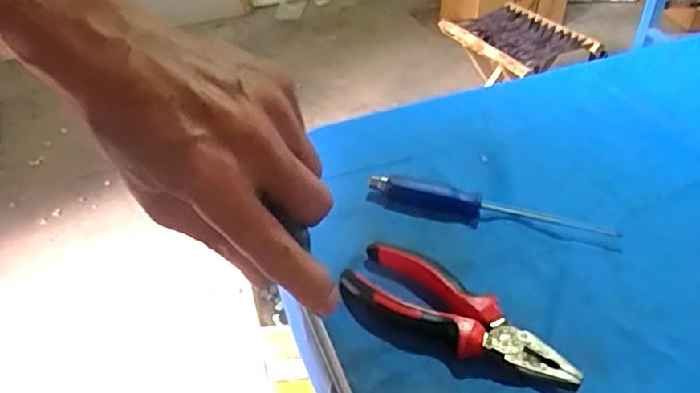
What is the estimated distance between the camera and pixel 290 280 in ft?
0.908

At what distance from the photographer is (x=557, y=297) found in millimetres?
410

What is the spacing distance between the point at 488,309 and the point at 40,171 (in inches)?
61.23

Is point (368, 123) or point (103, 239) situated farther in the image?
point (103, 239)

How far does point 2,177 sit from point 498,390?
1630 millimetres

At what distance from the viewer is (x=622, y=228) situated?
0.457 metres

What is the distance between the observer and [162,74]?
26.3 centimetres

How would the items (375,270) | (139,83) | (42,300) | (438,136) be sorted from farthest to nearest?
(42,300)
(438,136)
(375,270)
(139,83)

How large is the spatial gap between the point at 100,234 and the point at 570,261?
124.0 centimetres

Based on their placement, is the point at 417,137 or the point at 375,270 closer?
the point at 375,270

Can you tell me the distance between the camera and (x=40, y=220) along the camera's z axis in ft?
4.754

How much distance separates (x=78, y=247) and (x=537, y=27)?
122.8cm

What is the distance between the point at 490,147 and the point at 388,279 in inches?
7.24

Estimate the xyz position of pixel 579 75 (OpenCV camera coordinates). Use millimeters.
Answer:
(239, -126, 632)

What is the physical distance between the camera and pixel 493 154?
536mm

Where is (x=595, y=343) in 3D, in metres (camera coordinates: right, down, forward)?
(0.153, 0.092, 0.376)

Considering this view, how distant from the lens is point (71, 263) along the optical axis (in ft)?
4.559

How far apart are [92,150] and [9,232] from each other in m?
0.326

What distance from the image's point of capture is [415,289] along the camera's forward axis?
1.359ft

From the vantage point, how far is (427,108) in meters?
0.605

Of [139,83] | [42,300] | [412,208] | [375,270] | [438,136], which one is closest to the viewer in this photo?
[139,83]

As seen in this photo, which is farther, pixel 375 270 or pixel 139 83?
pixel 375 270

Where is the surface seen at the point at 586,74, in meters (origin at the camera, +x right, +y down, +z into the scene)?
(0.247, -0.127, 0.632)
